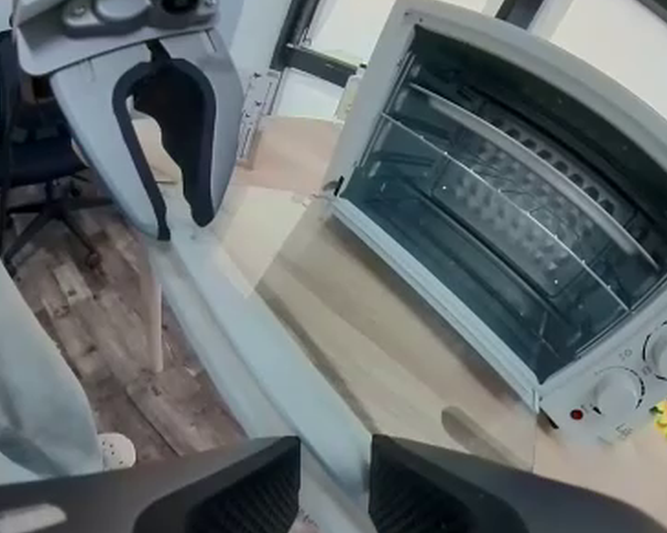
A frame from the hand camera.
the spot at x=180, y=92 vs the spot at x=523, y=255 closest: The spot at x=180, y=92.
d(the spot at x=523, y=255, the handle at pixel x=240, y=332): 47 cm.
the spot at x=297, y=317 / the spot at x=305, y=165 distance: 34 cm.
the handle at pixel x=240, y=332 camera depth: 13 cm.
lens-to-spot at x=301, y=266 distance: 27 cm.
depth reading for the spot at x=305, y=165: 48 cm.
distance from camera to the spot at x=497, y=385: 25 cm.
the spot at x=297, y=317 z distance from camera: 23 cm.
